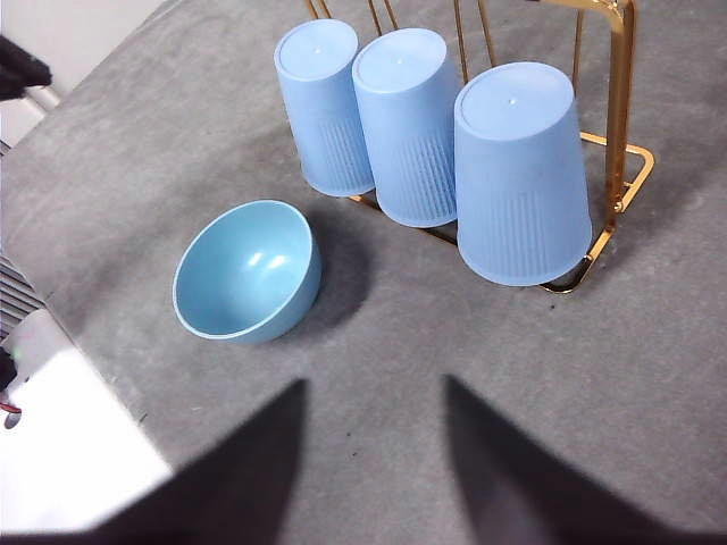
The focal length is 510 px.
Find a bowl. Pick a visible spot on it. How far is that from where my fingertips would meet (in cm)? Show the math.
Where the fingertips would meet: pixel (376, 393), depth ~ 12.3 cm
Bowl: pixel (245, 284), depth ~ 43.7 cm
Forward = object depth - fingertip depth = 43.7 - 12.3 = 31.4 cm
Right of the fingertips ~ -10.9 cm
Down from the fingertips ~ -1.8 cm
Distance = sqrt(forward**2 + right**2 + down**2) = sqrt(31.4**2 + (-10.9)**2 + (-1.8)**2) = 33.3 cm
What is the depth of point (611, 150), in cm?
29.3
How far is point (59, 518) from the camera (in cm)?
40.5
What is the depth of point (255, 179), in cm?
52.3
